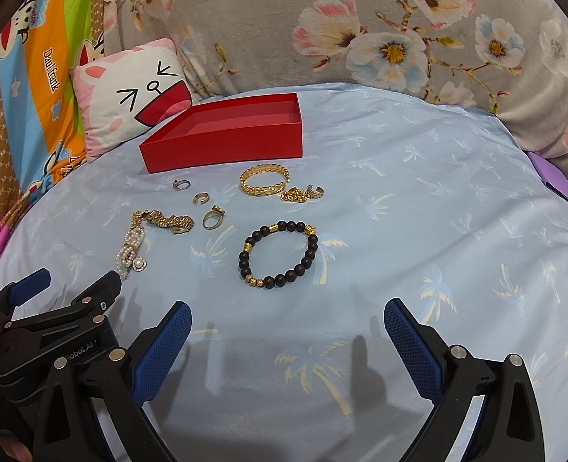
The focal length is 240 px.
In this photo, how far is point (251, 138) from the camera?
29.2cm

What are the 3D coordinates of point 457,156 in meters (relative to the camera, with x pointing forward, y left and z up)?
(0.313, -0.296, 0.130)

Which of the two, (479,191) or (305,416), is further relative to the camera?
(479,191)

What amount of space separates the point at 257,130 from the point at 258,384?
0.905ft

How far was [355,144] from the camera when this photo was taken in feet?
1.124

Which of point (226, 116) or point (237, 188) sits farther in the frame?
point (226, 116)

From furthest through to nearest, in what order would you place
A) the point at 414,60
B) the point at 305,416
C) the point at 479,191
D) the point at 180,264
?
the point at 414,60 → the point at 479,191 → the point at 180,264 → the point at 305,416

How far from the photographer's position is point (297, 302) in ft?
0.501

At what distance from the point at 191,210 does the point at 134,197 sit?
0.113 metres

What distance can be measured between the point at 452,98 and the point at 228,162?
0.630 metres

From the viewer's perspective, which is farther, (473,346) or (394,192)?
(394,192)

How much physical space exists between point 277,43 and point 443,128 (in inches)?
18.49

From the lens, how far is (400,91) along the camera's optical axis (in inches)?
20.34

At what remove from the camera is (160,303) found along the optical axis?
15.6 cm

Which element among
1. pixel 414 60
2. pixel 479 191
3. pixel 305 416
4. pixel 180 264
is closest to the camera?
pixel 305 416

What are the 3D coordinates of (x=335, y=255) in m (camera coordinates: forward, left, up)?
(0.181, -0.040, -0.019)

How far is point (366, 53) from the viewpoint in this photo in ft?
1.519

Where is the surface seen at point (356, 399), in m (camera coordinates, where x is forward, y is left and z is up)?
(0.101, -0.039, -0.091)

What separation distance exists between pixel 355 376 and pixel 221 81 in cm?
78.4

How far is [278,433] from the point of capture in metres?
0.090

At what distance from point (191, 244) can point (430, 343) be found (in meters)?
0.194

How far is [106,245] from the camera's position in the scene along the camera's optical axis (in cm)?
21.0

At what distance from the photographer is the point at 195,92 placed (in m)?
0.676
